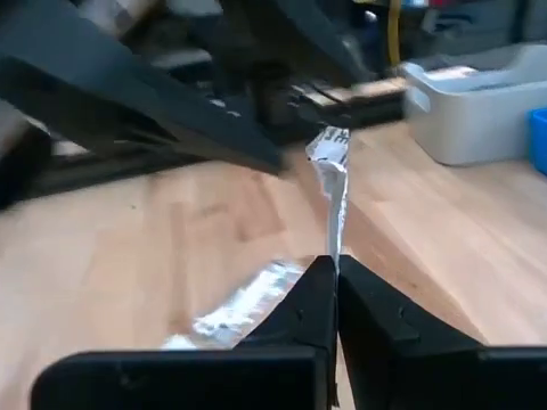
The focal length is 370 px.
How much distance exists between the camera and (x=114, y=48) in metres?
0.106

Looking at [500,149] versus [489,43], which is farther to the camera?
[489,43]

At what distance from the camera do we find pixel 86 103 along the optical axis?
108mm

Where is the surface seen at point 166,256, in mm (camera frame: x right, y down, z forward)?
(-92, 45, 328)

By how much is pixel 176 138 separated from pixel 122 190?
356mm

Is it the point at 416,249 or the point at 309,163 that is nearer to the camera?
the point at 416,249

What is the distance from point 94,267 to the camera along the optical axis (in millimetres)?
331

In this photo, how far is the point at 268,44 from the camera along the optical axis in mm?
131

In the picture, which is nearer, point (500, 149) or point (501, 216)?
point (501, 216)

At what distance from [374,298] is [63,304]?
0.294 meters

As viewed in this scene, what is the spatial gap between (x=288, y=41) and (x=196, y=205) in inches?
11.52

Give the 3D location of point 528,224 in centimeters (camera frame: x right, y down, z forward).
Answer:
(21.1, 1.7, 28.9)

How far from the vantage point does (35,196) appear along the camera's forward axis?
0.457 meters

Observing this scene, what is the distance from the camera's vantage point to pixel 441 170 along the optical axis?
0.382m

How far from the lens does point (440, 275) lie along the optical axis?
26.0 cm

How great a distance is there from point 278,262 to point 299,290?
0.221 m

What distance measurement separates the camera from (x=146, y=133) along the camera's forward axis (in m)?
0.120
